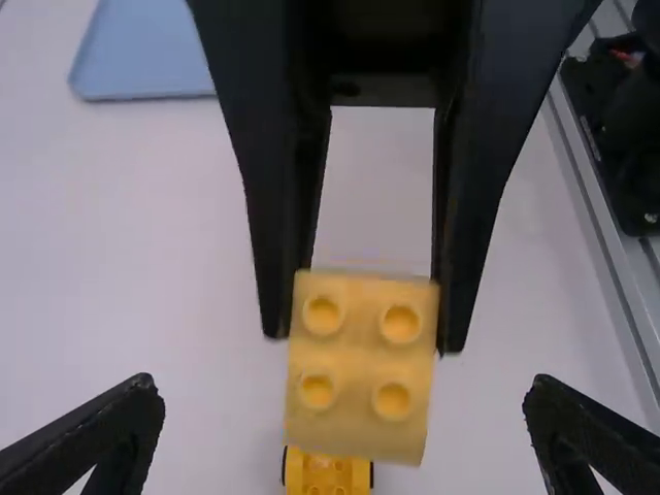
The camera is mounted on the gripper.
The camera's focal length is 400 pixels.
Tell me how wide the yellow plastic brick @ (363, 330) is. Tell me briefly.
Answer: roughly 3 centimeters
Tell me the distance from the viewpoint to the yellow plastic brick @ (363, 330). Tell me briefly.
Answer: 8 centimeters or so.
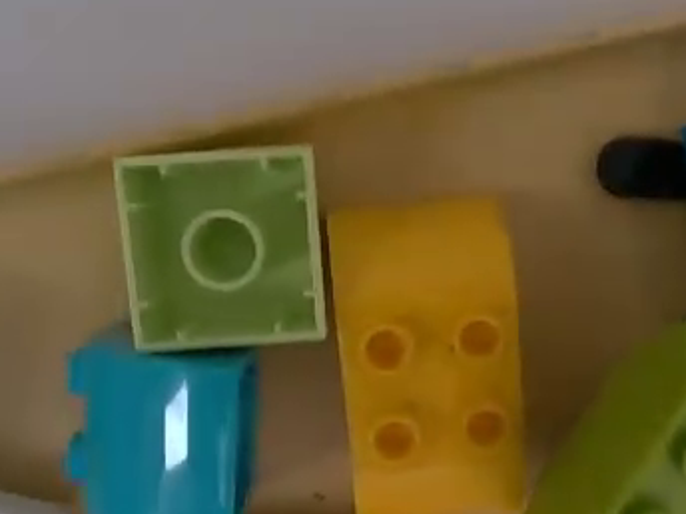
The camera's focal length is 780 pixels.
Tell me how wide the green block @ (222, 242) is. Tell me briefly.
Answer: roughly 3 centimeters
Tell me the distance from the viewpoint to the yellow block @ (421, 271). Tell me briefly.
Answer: 14 centimeters or so.
